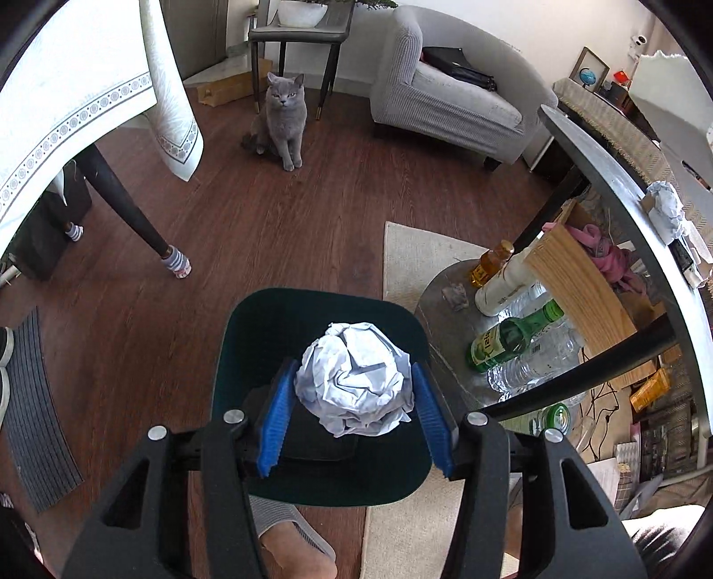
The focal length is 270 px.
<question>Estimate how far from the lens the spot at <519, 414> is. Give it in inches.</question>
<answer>Approximately 10.5 inches</answer>
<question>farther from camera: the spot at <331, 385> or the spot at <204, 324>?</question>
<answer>The spot at <204, 324></answer>
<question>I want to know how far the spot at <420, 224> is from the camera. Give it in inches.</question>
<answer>Approximately 31.7 inches</answer>
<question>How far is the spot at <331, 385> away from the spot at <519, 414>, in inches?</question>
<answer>Approximately 11.6 inches</answer>
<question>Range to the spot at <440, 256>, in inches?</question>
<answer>Approximately 29.5 inches</answer>
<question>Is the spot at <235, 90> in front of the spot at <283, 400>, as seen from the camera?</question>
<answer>No</answer>
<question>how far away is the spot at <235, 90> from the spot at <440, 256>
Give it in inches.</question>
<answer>Approximately 52.4 inches</answer>
